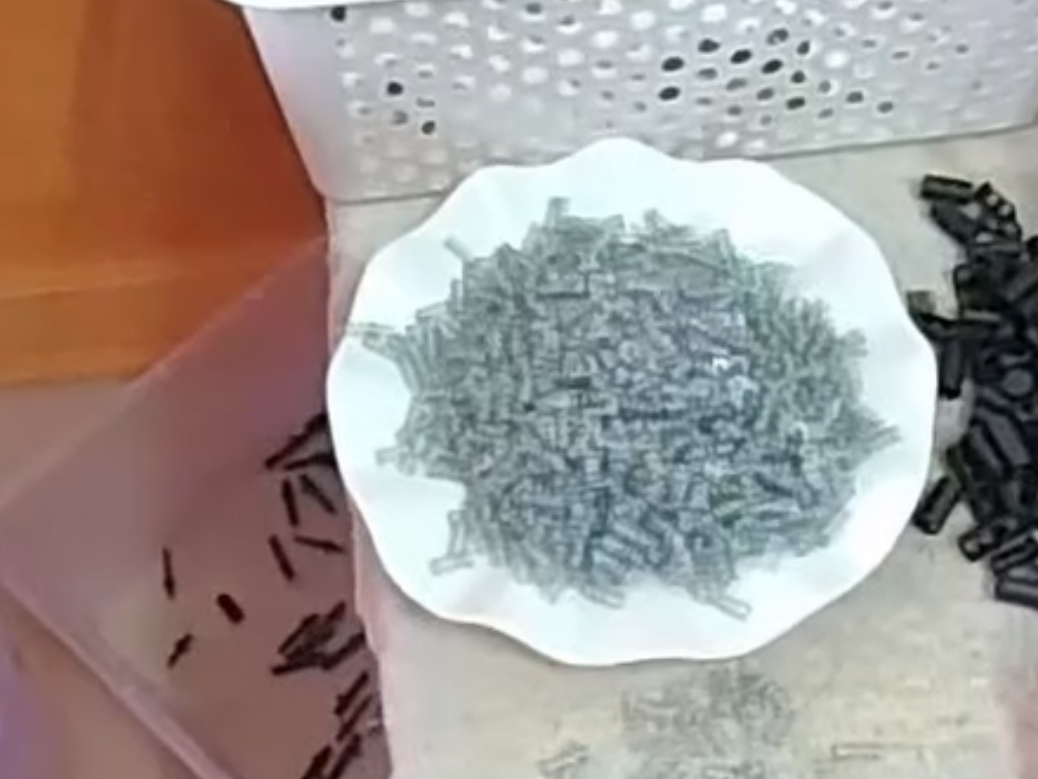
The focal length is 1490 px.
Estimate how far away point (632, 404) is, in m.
0.442
